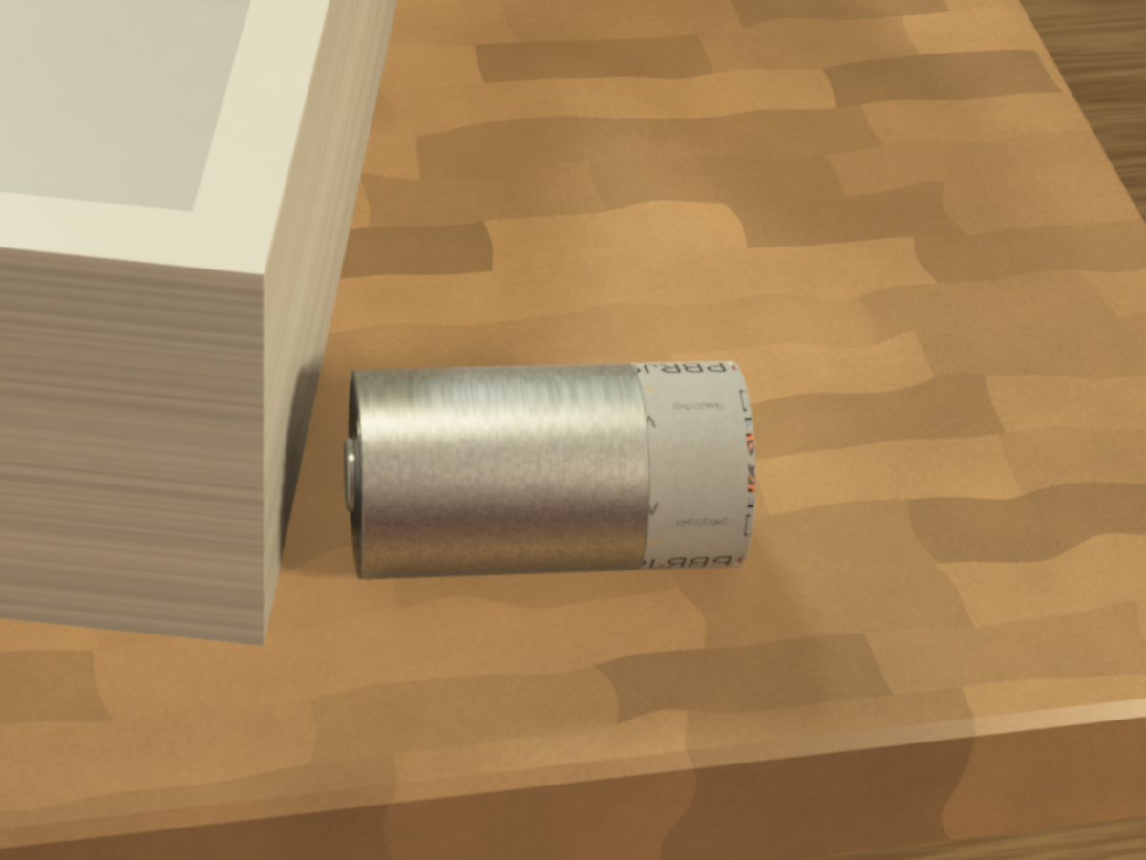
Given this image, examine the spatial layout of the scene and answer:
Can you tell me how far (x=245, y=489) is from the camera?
0.394 m

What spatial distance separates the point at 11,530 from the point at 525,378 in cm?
8.1

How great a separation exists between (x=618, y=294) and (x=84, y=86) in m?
0.113

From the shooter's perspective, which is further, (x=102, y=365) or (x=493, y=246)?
(x=493, y=246)

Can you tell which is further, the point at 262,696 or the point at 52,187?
the point at 52,187

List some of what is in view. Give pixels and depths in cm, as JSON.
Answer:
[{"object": "battery", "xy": [549, 469], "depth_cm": 41.0}]

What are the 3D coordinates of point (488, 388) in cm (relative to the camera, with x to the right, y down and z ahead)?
(-1.3, -0.6, 41.5)

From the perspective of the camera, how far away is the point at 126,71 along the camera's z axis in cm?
51.7

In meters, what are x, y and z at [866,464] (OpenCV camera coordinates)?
(0.050, 0.006, 0.457)

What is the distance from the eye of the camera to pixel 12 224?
369mm

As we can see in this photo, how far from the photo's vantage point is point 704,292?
487mm

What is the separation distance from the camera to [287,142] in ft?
1.270

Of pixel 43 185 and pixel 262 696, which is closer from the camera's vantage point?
pixel 262 696

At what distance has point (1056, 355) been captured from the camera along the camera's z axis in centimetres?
48.2

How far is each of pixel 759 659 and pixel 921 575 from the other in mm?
34

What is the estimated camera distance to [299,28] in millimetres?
408

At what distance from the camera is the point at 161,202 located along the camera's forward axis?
0.489 m

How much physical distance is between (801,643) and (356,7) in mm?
133
